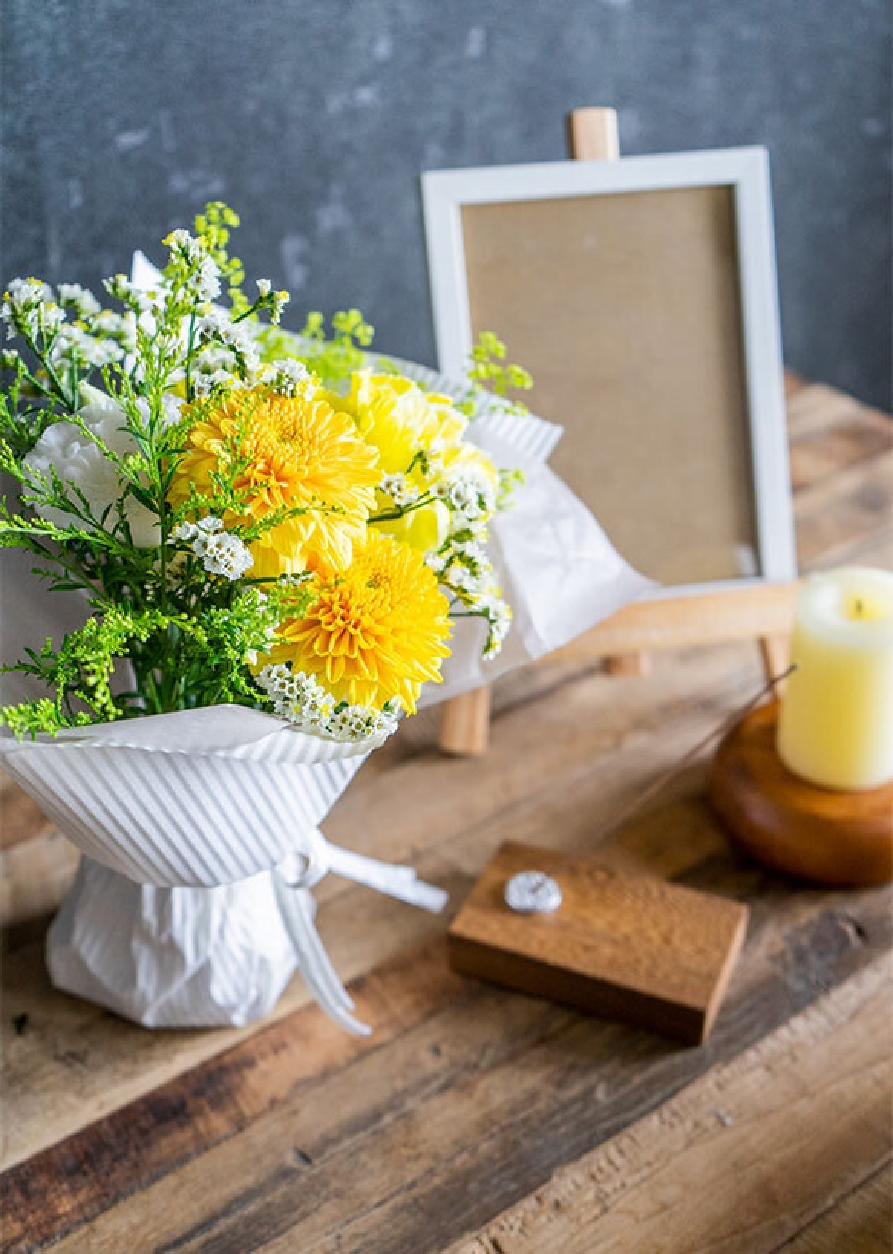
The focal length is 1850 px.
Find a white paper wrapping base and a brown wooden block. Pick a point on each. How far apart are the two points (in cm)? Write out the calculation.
White paper wrapping base: at (172, 950), depth ~ 63.8 cm
Brown wooden block: at (604, 942), depth ~ 65.4 cm
Offset across the image ~ 15.0 cm
Depth offset = 65.4 - 63.8 = 1.6 cm
Straight-line distance = sqrt(offset across the image**2 + depth offset**2) = sqrt(15.0**2 + 1.6**2) = 15.1 cm
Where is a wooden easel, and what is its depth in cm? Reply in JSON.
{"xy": [659, 613], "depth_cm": 75.2}
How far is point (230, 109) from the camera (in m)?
0.917
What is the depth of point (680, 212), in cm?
74.0
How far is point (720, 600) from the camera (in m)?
0.756
